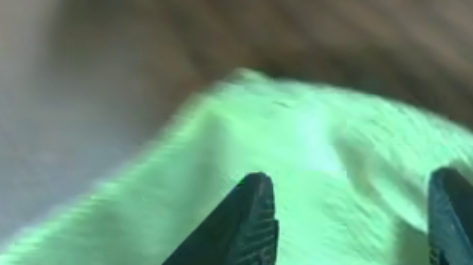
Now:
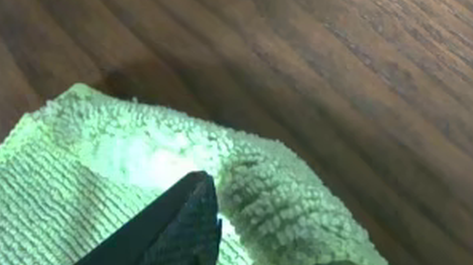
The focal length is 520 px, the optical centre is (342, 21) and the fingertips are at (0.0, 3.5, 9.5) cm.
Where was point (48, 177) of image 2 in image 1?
[221, 154]
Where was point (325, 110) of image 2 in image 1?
out of view
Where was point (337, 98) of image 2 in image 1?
out of view
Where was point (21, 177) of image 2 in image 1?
[198, 153]
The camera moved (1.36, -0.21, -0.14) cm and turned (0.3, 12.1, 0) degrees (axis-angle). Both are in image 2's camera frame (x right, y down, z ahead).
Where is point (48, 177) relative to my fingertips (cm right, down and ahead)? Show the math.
Same point in image 1: (221, 154)
Lens distortion: small
With the camera's turn undone = (221, 154) rotated by (-0.3, -12.1, 0) degrees = (97, 167)
Disparity in x = 97 - 48 = 49 px
Pixels from centre = 97 - 342 = -245 px
Depth = (focal length * move right - pixels from centre * move ahead) / disparity = (520 * 1.36 - (-245) * (-0.14)) / 49 = (707.2 - 34.3) / 49 = 672.9 / 49 = 13.7 cm
Right of the camera = (x - centre x) * depth / focal length = (48 - 342) * 13.7 / 520 = -7.7 cm
Down from the camera = (y - centre y) * depth / focal length = (177 - 21) * 13.7 / 520 = 4.1 cm
From the fingertips = (right, down, depth) - fingertips = (-7.7, 4.1, 13.7) - (0.0, 3.5, 9.5) = (-7.7, 0.6, 4.2) cm
Would closing now pinch that exact spot? no
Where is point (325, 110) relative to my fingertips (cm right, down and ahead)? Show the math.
Same point in image 1: out of view, so can't triangulate
Depth: about 16.0 cm
Right of the camera = (x - centre x) * depth / focal length = (325 - 342) * 16.0 / 520 = -0.5 cm
Down from the camera = (y - centre y) * depth / focal length = (110 - 21) * 16.0 / 520 = 2.7 cm
From the fingertips = (right, down, depth) - fingertips = (-0.5, 2.7, 16.0) - (0.0, 3.5, 9.5) = (-0.5, -0.8, 6.5) cm
Would closing now pinch that exact spot? no
